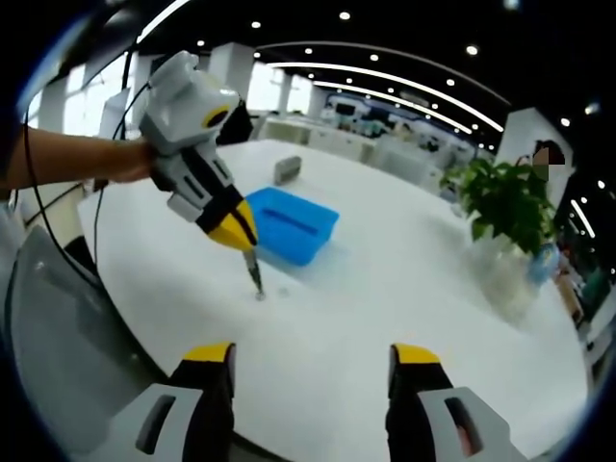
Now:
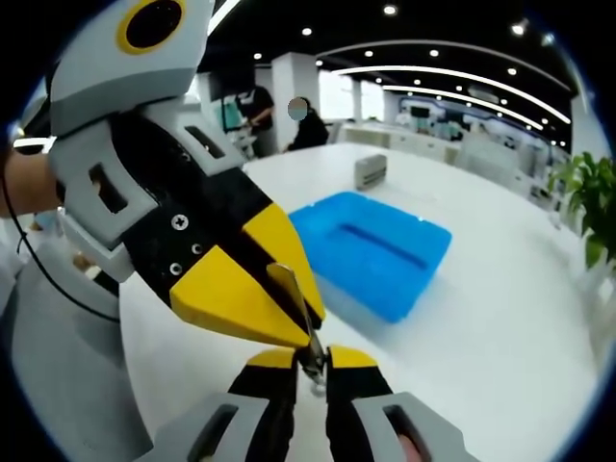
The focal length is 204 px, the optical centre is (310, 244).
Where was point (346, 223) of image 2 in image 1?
[268, 209]
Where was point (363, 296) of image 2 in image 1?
[281, 251]
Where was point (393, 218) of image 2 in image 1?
[300, 205]
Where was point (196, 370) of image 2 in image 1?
[183, 306]
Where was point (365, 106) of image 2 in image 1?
[291, 99]
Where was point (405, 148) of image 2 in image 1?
[323, 145]
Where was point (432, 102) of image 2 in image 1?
[360, 100]
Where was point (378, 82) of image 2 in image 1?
[310, 77]
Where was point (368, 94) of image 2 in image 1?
[297, 88]
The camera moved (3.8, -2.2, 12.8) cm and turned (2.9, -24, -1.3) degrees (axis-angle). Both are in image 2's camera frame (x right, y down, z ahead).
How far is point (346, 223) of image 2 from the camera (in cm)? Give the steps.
In image 1: (268, 209)
Lens distortion: small
With the camera's turn undone = (268, 209) rotated by (-2.9, 24, 1.3) degrees = (355, 220)
Disparity in x = 355 - 346 = 9 px, too small to triangulate
Depth ≈ 31.4 cm
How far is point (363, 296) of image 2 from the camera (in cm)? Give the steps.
In image 1: (281, 251)
Lens distortion: small
With the camera's turn undone = (281, 251) rotated by (-2.9, 24, 1.3) degrees = (368, 262)
Disparity in y = 262 - 296 = -34 px
Pixels from centre = 262 - 244 = 18 px
Depth = (focal length * move down - pixels from centre * move ahead) / disparity = (204 * (-2.2) - 18 * 12.8) / (-34) = (-448.8 - 230.4) / (-34) = -679.2 / (-34) = 20.0 cm
